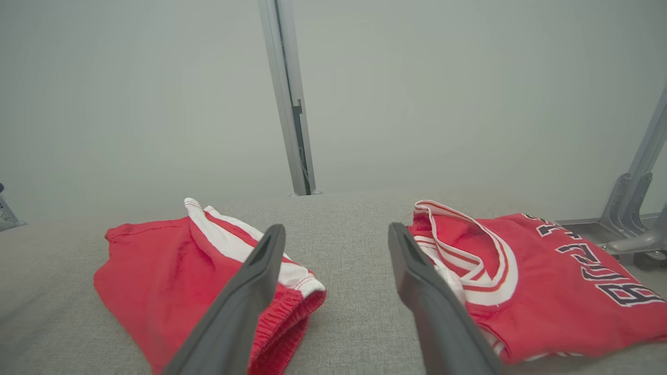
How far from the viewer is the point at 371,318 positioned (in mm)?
228

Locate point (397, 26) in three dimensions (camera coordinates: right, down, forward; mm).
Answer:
(155, -433, 594)

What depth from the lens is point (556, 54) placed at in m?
0.603

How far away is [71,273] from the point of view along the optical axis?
31.8 centimetres

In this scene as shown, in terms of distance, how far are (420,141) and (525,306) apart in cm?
59.7

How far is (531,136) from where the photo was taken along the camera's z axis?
0.702m

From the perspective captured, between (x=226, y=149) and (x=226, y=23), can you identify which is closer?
(x=226, y=23)

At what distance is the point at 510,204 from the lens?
397 millimetres

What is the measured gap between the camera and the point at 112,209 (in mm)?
809

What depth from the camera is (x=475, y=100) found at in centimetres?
66.3

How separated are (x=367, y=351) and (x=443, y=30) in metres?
0.706

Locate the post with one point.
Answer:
(646,157)

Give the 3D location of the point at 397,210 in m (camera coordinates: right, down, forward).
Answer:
(0.099, 0.001, 0.392)

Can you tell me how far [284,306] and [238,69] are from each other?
0.652m

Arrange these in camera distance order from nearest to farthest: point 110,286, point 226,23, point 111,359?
1. point 111,359
2. point 110,286
3. point 226,23

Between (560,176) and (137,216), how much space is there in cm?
109.3

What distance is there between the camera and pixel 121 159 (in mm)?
737

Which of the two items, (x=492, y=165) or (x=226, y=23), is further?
(x=492, y=165)
